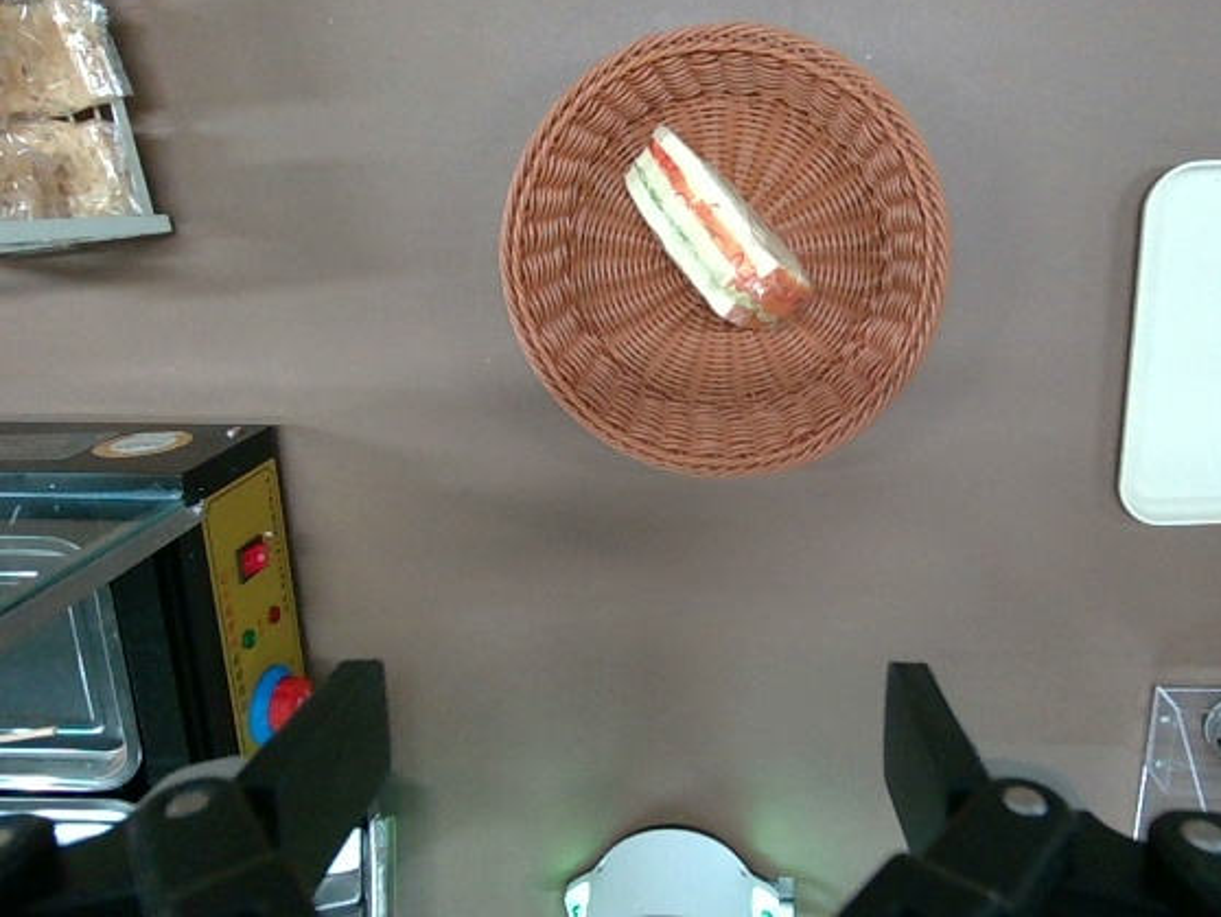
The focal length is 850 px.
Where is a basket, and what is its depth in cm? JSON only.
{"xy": [594, 351], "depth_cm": 60.9}
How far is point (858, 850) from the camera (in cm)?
73.6
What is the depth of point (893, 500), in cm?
65.1
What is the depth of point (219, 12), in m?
0.58
